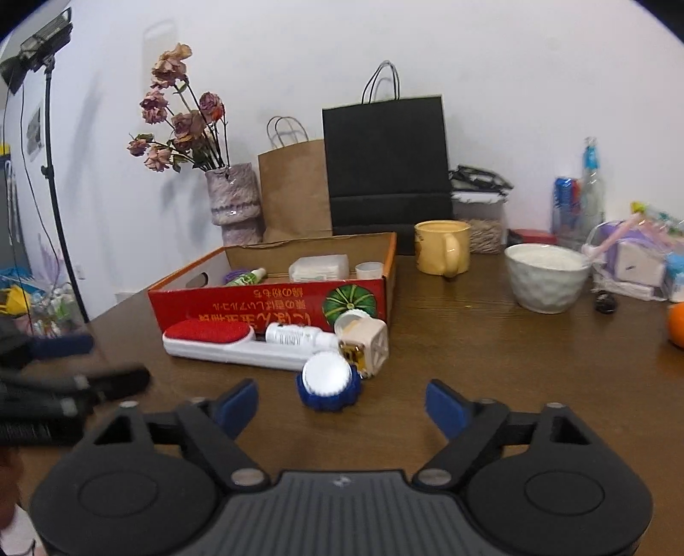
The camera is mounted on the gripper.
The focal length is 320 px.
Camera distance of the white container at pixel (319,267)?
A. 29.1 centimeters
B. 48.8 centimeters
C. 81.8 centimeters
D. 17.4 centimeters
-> B. 48.8 centimeters
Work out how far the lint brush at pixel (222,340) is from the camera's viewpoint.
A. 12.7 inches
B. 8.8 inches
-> A. 12.7 inches
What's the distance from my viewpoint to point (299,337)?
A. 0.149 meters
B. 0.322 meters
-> B. 0.322 meters
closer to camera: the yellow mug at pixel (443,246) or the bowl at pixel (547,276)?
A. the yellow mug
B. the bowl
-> B. the bowl
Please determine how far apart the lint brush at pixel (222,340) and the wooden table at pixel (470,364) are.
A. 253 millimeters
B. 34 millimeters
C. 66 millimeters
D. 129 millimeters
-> A. 253 millimeters
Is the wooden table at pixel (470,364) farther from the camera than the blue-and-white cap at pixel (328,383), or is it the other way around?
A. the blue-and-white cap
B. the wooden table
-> B. the wooden table
